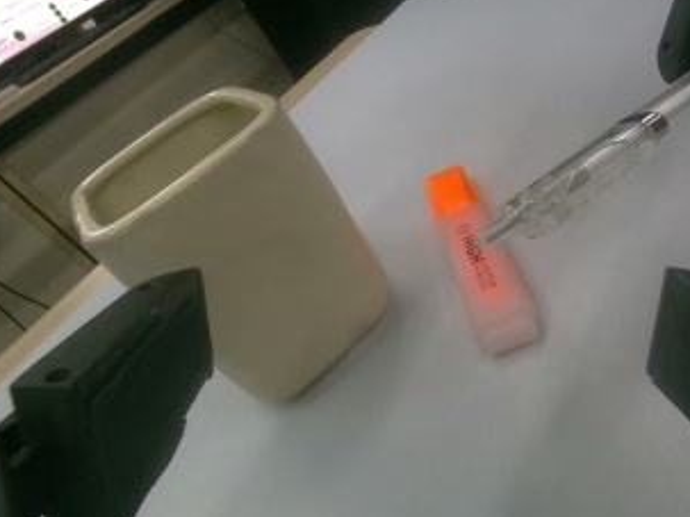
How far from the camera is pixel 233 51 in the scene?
66.67 inches

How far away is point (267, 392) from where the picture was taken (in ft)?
0.689

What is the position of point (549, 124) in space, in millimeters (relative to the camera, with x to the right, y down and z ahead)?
(118, -77, 276)

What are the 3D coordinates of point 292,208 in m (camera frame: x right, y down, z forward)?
(-0.018, -0.018, 0.178)

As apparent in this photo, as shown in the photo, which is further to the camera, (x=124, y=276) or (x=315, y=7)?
(x=315, y=7)

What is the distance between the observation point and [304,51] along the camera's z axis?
4.759ft

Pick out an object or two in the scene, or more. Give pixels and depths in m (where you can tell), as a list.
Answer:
- orange highlighter (481, 258): 0.207 m
- clear pen (584, 171)
- cream square cup (235, 240): 0.171 m

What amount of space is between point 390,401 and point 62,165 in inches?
56.82

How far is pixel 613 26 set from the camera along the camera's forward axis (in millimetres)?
319

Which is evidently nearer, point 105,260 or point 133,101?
point 105,260

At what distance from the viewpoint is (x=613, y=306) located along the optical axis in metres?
0.178

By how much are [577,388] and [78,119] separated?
1525 mm

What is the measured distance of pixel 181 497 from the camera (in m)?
0.212

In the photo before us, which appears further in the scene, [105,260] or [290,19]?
[290,19]

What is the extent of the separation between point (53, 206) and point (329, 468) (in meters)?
1.423

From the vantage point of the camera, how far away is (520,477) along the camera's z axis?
15.3 centimetres

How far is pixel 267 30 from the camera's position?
144.6 centimetres

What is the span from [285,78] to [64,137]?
0.805 meters
